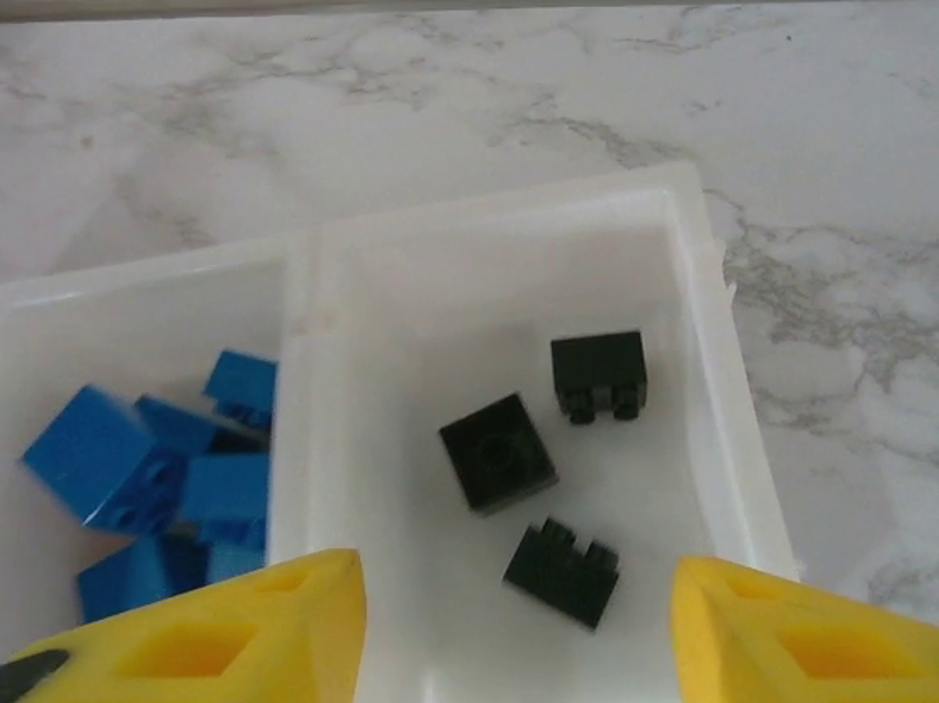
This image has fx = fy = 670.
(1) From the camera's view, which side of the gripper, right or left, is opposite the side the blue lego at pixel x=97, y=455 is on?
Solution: Right.
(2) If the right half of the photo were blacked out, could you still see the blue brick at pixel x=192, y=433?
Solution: Yes.
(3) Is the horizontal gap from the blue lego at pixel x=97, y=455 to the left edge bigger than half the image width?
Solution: No.
